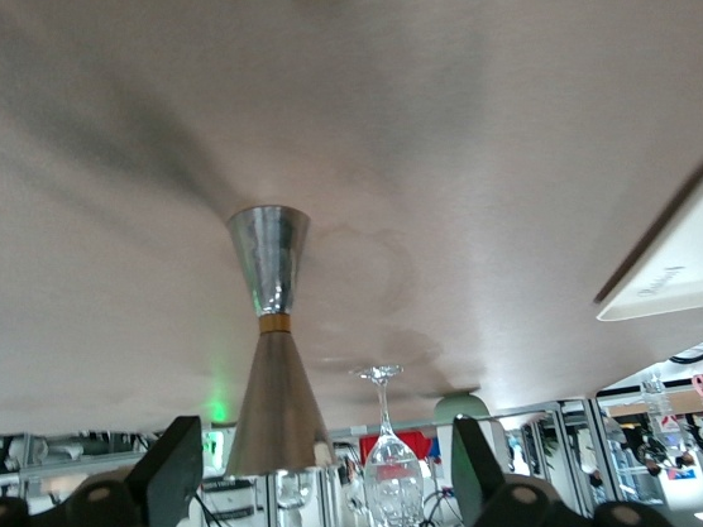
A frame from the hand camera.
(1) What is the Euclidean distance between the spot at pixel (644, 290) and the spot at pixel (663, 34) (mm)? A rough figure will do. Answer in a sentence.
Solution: It comes to 331 mm.
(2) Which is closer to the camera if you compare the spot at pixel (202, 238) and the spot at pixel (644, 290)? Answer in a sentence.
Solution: Pretty sure it's the spot at pixel (202, 238).
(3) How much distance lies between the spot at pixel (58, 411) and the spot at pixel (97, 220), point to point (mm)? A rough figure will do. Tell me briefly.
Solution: Close to 624 mm.
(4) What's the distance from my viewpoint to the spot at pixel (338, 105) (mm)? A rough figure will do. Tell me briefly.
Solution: 168 mm from the camera.
